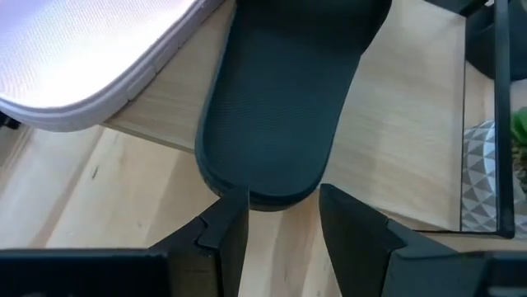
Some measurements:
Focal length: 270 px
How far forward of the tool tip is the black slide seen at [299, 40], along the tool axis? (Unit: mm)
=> about 84 mm
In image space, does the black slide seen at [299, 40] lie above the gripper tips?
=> yes
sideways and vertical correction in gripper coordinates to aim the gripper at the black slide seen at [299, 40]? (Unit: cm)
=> right: 1.1 cm, up: 6.3 cm
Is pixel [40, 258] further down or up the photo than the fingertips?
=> down
